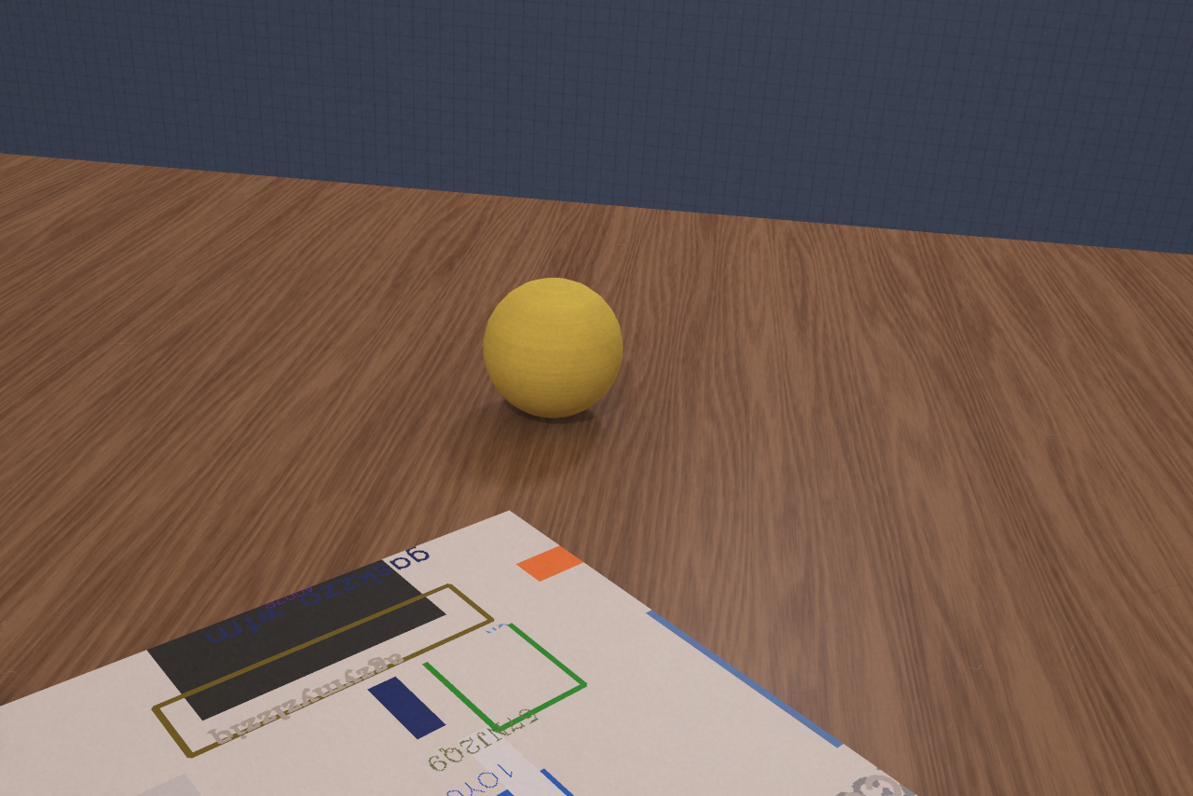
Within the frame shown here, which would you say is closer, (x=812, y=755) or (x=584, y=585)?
(x=812, y=755)

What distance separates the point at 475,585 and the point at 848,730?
0.083 metres

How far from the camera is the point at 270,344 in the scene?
1.307ft

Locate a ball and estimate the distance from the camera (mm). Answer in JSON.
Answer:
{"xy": [553, 348], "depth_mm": 333}

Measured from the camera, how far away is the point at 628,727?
21.0 centimetres

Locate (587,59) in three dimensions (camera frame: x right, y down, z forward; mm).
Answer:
(-19, -740, 2526)

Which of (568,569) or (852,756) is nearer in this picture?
(852,756)

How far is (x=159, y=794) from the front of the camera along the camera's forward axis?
189mm

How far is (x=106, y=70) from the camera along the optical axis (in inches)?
108.67

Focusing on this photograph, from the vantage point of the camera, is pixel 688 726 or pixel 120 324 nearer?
pixel 688 726

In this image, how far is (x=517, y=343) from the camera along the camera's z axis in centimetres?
33.5

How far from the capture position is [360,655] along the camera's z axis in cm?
22.4

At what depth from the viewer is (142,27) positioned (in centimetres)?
269.8

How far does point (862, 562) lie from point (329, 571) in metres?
0.133

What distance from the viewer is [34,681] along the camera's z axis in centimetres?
23.8

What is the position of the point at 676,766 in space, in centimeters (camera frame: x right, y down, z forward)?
(1.4, 6.4, 20.1)

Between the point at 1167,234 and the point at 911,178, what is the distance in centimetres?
54.4
